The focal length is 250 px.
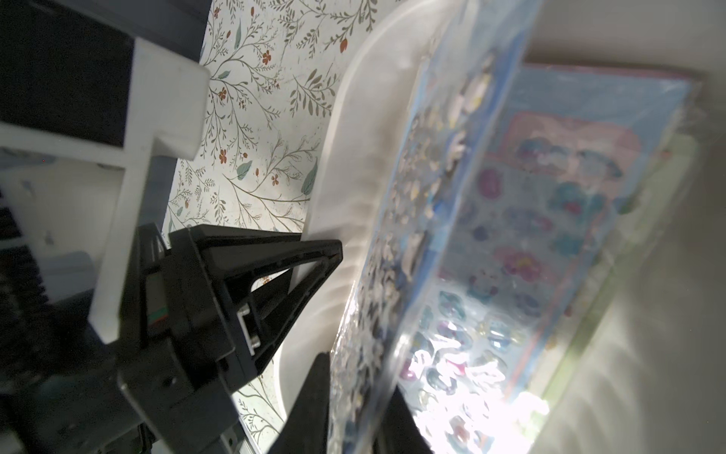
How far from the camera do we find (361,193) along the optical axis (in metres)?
0.157

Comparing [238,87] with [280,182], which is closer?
[280,182]

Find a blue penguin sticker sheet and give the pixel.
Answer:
(413, 235)

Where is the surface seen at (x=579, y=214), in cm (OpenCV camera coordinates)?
(9.0, -0.3, 10.0)

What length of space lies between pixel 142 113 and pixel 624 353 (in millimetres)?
182

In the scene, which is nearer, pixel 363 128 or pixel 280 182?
pixel 363 128

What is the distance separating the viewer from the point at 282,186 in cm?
26.6

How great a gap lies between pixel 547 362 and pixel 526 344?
1.0 centimetres

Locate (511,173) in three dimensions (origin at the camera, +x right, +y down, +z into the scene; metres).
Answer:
(0.070, -0.020, 0.112)

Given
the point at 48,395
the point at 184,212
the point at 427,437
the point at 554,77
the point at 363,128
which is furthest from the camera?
the point at 184,212

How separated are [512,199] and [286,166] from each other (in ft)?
0.684

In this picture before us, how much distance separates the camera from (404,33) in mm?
114

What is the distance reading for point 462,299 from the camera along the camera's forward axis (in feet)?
0.408

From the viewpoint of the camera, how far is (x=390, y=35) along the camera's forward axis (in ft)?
0.373

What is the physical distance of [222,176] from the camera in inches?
13.03

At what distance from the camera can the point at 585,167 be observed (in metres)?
0.098

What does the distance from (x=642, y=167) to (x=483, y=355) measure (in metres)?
0.091

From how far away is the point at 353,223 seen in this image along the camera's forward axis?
6.40 inches
